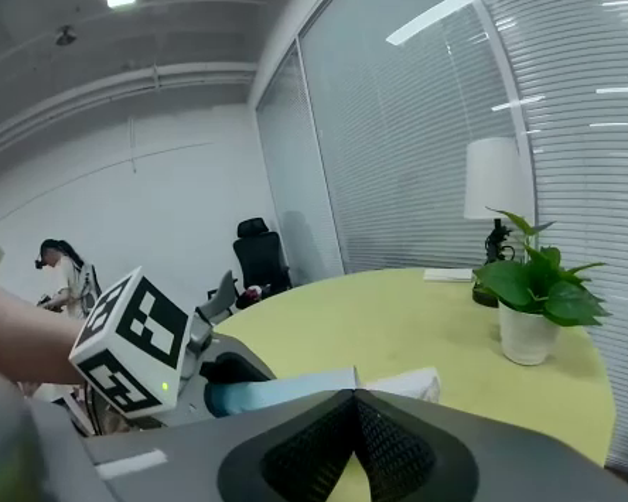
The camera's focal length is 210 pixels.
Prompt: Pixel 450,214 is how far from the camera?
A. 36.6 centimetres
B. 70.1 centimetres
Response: B

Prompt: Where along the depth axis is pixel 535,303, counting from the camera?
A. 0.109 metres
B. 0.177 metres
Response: B

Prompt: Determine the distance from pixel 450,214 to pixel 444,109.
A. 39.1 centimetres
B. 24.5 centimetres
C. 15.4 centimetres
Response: A

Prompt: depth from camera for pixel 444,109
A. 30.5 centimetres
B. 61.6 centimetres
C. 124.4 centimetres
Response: B

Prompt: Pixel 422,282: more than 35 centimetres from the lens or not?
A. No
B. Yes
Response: B

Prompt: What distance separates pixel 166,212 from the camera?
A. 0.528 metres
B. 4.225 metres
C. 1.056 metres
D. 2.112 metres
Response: D

